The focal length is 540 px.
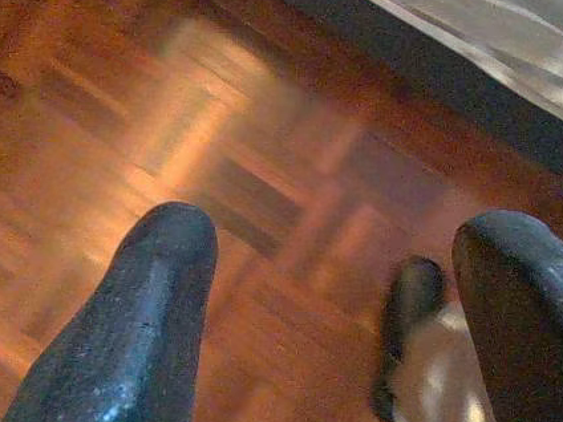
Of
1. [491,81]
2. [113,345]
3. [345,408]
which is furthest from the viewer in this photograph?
[345,408]

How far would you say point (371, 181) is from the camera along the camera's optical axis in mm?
643

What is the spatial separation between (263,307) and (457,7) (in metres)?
0.39

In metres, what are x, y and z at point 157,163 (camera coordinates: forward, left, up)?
(0.638, 0.147, 0.056)

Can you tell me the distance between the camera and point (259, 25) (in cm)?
64.2

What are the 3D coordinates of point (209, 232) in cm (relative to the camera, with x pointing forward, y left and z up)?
(9.8, 1.3, -0.4)

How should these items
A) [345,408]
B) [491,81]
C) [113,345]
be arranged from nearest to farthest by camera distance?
1. [113,345]
2. [491,81]
3. [345,408]

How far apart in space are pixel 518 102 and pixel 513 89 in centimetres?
2.9

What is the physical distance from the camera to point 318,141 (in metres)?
0.64

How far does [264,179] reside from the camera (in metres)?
0.64

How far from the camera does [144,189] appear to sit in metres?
0.64

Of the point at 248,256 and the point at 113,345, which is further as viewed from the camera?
the point at 248,256

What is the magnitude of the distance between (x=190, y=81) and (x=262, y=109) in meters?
0.09

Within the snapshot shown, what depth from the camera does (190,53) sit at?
642 millimetres

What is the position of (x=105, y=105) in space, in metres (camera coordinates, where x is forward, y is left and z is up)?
(0.640, 0.209, 0.125)

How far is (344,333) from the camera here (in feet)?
2.08

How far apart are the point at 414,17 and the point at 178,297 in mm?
449

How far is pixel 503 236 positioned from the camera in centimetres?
8.7

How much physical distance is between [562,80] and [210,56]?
1.278 feet

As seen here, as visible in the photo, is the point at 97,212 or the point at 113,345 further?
the point at 97,212

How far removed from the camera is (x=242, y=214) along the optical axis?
2.091 ft

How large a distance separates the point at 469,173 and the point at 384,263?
0.495ft
